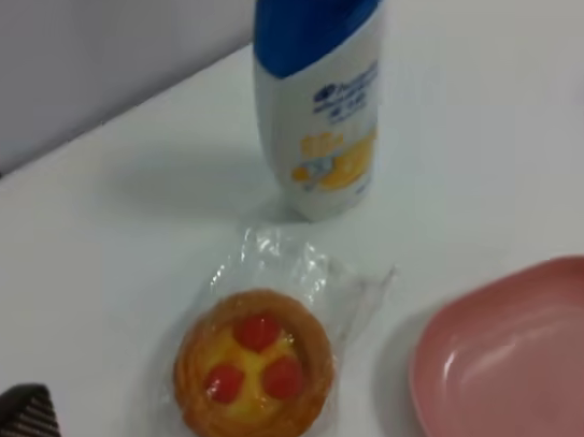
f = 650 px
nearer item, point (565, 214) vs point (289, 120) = point (289, 120)
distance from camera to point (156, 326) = 13 in
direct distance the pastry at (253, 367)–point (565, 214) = 7 in
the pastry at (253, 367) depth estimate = 11 in
